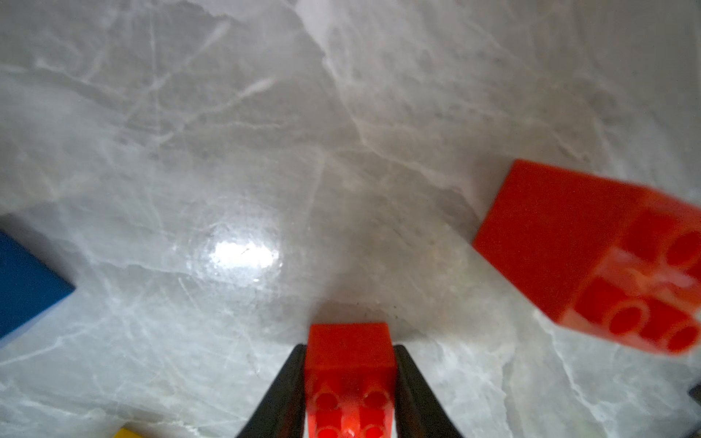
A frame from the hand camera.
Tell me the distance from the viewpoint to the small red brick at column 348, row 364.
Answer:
Its depth is about 3.2 inches.
